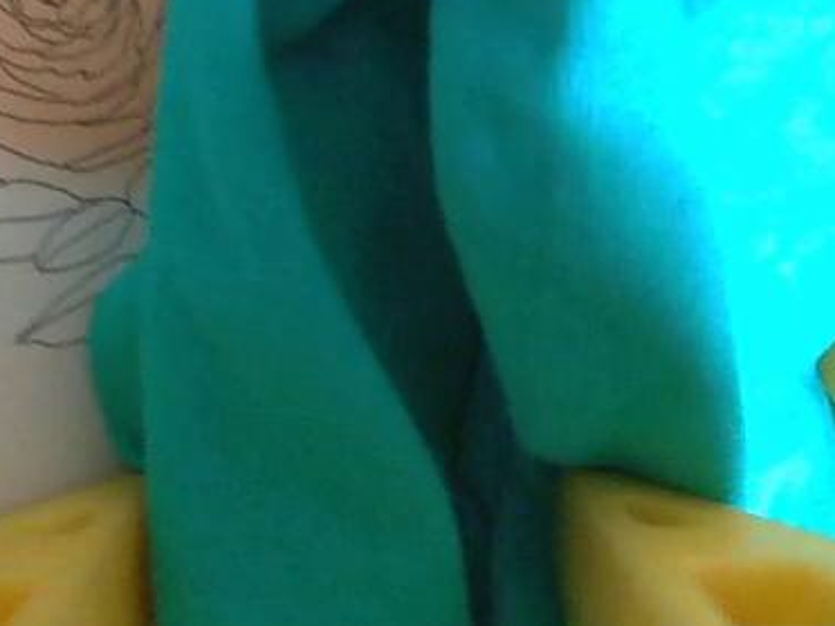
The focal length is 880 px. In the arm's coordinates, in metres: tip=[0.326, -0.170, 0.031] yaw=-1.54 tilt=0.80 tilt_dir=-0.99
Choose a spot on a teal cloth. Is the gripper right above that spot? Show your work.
Teal cloth: pixel (573, 90)
Going straight down, the gripper lands at: (361, 512)
Offset right in the image ~ 0.008 m
Offset up in the image ~ 0.045 m
Image right, in the arm's axes = (cos(yaw), sin(yaw)) = (cos(-1.54), sin(-1.54)) = (0.031, -1.000)
Image up, in the arm's axes = (-sin(yaw), cos(yaw)) = (1.000, 0.031)
Move = offset right * image right + offset up * image up = 0.008 * (0.031, -1.000) + 0.045 * (1.000, 0.031) = (0.045, -0.007) m
Goal = tip + move = (0.326, -0.170) + (0.045, -0.007) = (0.371, -0.177) m
Distance to move = sqrt(0.045**2 + (-0.007)**2) = 0.046 m
Lined up (within 0.02 m)? 0.046 >= 0.02, so no
